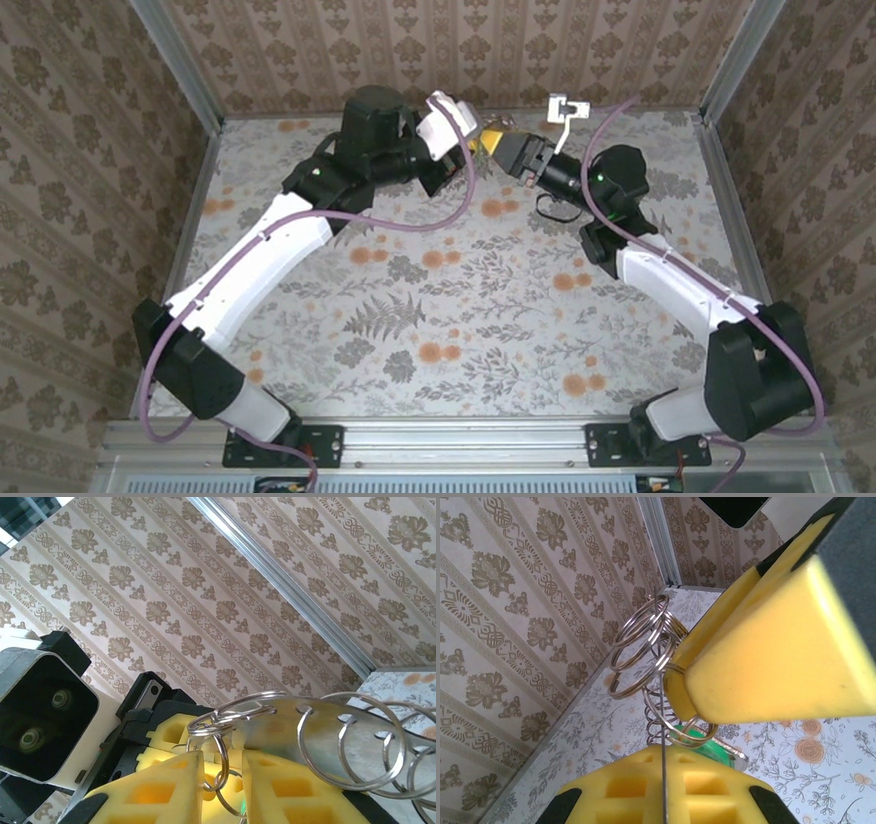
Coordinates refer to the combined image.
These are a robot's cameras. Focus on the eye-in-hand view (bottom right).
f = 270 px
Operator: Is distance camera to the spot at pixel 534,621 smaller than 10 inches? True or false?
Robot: false
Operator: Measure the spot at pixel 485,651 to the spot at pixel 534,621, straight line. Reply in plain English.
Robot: They're about 4.0 inches apart.
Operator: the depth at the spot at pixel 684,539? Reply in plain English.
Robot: 28.4 inches.
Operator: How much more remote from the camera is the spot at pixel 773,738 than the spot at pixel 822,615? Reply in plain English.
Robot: About 14.8 inches.
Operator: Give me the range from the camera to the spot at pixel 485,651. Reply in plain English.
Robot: About 17.4 inches.
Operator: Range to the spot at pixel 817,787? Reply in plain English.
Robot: Somewhere near 14.4 inches.
